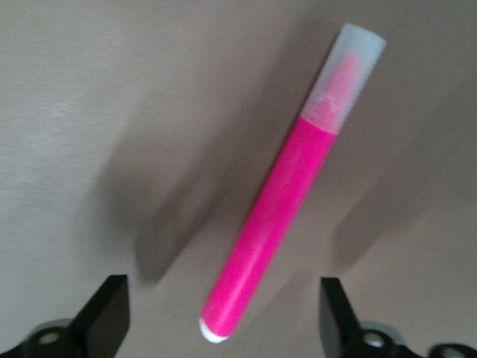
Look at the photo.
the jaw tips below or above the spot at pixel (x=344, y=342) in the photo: Above.
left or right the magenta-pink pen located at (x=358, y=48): Right.
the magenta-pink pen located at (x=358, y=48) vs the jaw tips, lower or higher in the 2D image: Higher.
